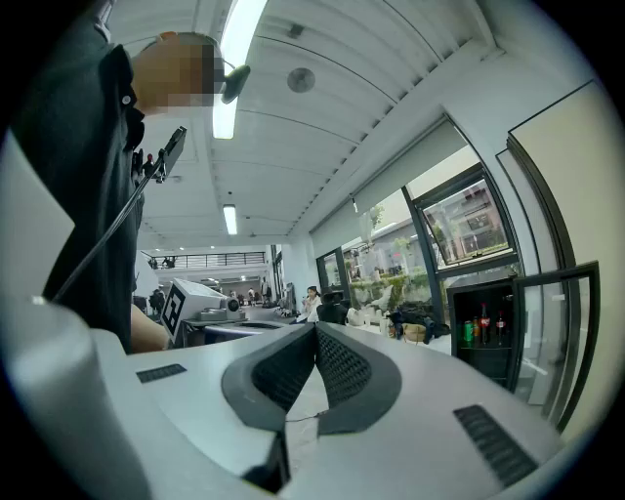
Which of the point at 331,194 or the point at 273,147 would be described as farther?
the point at 331,194

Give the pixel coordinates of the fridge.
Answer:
[485,364]

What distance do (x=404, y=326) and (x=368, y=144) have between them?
224.2cm

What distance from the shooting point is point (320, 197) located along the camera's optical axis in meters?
2.744

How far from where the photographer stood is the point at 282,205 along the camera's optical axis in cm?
293.6

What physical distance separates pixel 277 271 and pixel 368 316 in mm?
3269

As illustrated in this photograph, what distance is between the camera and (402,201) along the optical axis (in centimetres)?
165.6

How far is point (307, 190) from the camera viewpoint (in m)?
2.626

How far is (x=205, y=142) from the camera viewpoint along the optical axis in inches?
43.76

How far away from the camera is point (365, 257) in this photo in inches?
93.20

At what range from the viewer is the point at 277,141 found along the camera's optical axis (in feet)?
4.944

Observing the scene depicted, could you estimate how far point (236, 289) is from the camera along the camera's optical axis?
15.175 ft

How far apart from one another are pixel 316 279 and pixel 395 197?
8.479ft

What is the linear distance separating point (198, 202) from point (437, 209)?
11.311 ft

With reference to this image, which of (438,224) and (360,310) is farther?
(360,310)

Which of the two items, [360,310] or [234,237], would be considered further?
[234,237]

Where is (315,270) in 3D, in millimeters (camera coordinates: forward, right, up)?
(3665, 12, -506)

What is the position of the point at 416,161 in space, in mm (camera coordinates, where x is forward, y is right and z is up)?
(1348, 1157, 1012)
